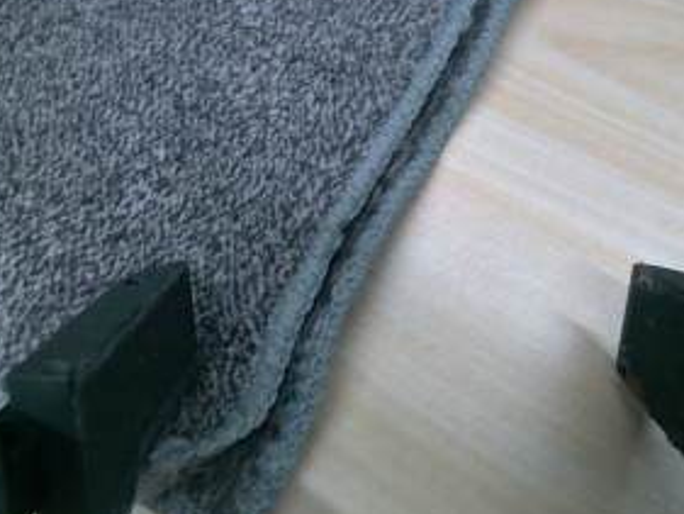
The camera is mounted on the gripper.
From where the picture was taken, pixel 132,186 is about 10.2 cm away.
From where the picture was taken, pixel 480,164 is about 12.4 cm away.
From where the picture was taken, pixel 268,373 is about 8.7 cm away.
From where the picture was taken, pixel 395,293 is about 11.0 cm away.
